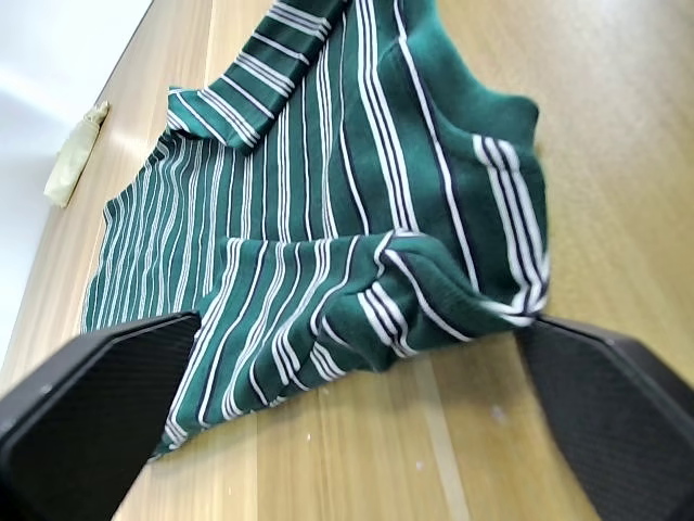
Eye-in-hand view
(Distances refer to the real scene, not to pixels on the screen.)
(1) How far from the spot at pixel (474, 286) is the spot at pixel (252, 376)?
Solution: 95mm
(2) How far from the spot at pixel (118, 197) is the spot at pixel (654, 261)?
Solution: 456mm
(3) How far from the spot at pixel (598, 376) is the spot at pixel (642, 111)?
Solution: 81mm
(4) In this picture, how far from the camera is the spot at pixel (252, 376)?
Solution: 136mm
(5) Please report the distance between the lens and the spot at pixel (118, 197).
Solution: 373mm
